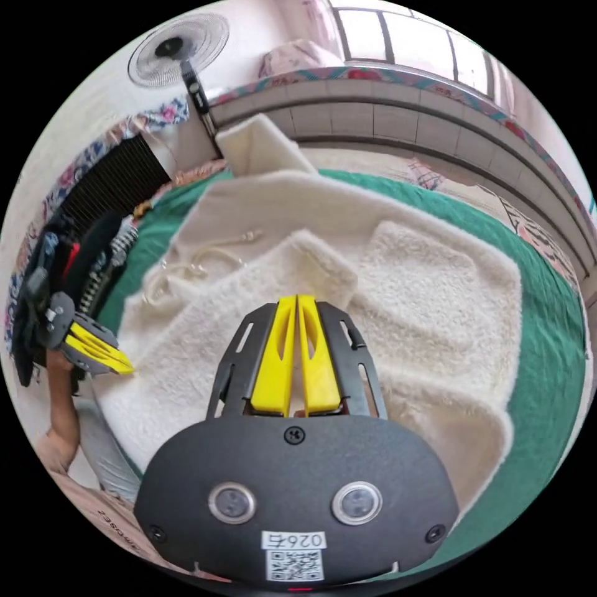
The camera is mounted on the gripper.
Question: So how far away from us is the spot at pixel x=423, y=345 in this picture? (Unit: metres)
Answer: The image puts the spot at pixel x=423, y=345 at a depth of 0.19 m.

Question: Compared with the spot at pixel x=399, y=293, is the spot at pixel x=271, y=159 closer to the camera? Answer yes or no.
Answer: no

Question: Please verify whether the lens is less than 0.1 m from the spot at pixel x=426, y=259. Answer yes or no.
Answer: no

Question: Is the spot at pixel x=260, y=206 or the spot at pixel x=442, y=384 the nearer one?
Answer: From the camera's viewpoint, the closer of the spot at pixel x=260, y=206 and the spot at pixel x=442, y=384 is the spot at pixel x=442, y=384.

